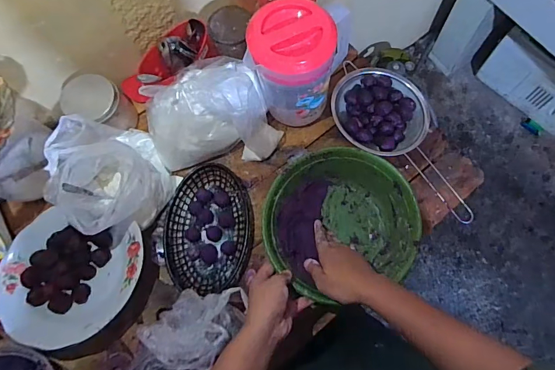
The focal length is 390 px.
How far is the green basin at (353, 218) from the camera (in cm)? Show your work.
Edge pixels: (261, 226), (423, 226)
Actual span ≈ 26.8 cm
Apparent span = 423 − 261 = 162 px
Distance = focal length × actual span ÷ apparent span = 390 × 26.8 ÷ 162 = 64.5 cm
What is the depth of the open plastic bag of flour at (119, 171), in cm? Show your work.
Edge pixels: (47, 181), (178, 181)
Actual span ≈ 21.5 cm
Apparent span = 178 − 47 = 131 px
Distance = focal length × actual span ÷ apparent span = 390 × 21.5 ÷ 131 = 64.0 cm
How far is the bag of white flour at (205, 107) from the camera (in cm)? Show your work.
Edge pixels: (150, 136), (259, 84)
Actual span ≈ 20.2 cm
Apparent span = √((259 − 150)² + (136 − 84)²) = 121 px
Distance = focal length × actual span ÷ apparent span = 390 × 20.2 ÷ 121 = 65.1 cm
